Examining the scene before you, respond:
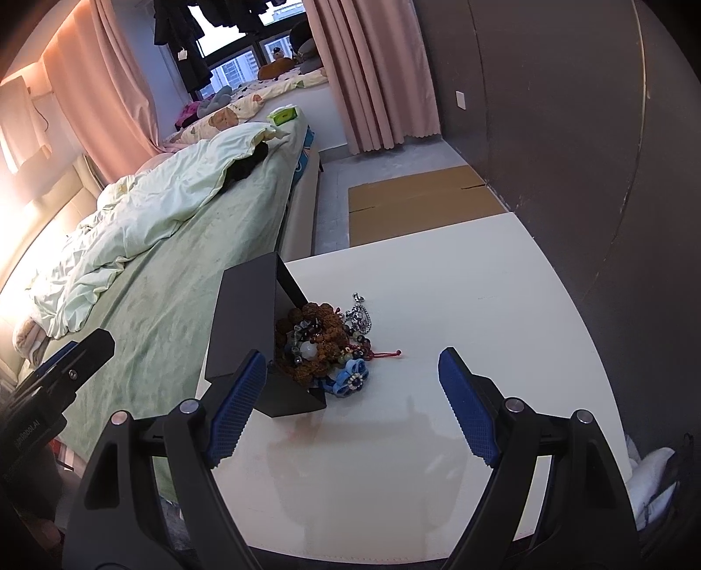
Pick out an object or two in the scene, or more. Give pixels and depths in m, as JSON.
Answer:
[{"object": "jewelry", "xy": [327, 347], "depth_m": 0.245}, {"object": "table", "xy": [504, 307], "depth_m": 0.247}]

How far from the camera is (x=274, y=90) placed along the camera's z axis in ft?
4.42

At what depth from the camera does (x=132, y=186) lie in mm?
1041

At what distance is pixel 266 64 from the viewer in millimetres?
1706

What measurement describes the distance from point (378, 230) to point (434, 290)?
85.1cm

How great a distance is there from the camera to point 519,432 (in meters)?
0.06

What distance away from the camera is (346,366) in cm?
23.3

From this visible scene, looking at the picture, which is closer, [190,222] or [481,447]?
[481,447]

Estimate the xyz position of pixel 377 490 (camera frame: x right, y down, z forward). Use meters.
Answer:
(0.021, 0.172, 0.172)

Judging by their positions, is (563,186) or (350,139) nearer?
(563,186)

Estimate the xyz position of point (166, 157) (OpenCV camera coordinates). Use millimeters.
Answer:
(-1231, -824, 1341)

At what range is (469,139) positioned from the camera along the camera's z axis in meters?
1.16

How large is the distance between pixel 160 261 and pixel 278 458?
582 mm

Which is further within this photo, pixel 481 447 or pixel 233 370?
pixel 233 370

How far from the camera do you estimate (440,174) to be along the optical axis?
128.7 centimetres

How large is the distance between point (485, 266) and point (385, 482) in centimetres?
25.1

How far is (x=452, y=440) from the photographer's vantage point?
184mm

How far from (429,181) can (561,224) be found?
760 mm
